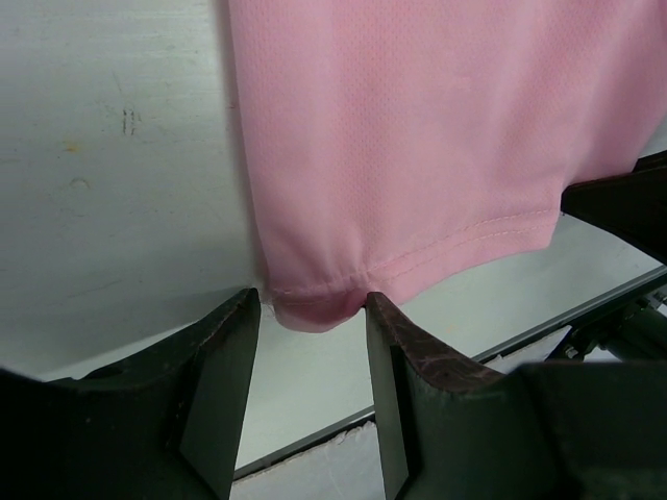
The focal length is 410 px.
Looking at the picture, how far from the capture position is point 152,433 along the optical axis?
0.063m

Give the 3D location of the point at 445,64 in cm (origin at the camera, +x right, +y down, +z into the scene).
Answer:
(3.7, -5.8, 12.5)

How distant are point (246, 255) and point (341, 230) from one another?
3.4 cm

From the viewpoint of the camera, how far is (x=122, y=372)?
7.6 cm

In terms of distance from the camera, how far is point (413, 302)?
215mm

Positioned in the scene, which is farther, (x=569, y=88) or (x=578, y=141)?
(x=578, y=141)

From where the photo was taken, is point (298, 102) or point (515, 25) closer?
point (298, 102)

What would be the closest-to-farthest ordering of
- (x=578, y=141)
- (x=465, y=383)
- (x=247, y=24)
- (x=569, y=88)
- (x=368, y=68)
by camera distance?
(x=465, y=383), (x=247, y=24), (x=368, y=68), (x=569, y=88), (x=578, y=141)

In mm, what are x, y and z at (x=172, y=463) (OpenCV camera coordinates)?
(-27, 37, 71)

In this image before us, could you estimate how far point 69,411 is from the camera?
4.6 cm

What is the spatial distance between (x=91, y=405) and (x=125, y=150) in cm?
7.3

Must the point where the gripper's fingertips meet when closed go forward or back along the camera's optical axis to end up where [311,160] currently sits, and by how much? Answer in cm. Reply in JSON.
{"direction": "back", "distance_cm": 2.8}

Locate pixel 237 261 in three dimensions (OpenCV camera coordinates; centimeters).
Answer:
(-3.0, 0.3, 14.0)

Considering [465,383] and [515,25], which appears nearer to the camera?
[465,383]

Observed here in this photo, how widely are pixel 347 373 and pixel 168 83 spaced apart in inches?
6.86

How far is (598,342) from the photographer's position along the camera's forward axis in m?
0.424

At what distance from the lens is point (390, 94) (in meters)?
0.121

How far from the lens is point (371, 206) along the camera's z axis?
14.3 cm

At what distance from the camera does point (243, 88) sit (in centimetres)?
10.2

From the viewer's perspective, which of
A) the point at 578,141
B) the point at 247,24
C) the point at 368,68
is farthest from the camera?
the point at 578,141

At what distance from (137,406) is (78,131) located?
0.225 feet

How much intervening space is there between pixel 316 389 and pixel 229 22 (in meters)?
0.178

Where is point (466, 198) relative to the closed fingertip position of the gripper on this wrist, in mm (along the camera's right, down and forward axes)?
(63, -40, 18)

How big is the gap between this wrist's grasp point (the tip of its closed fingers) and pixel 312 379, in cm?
7.9

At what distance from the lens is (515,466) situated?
4.0cm

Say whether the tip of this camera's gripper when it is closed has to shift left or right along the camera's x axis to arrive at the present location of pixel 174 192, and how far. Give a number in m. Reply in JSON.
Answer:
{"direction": "left", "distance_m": 0.037}

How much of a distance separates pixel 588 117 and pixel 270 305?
0.155 metres
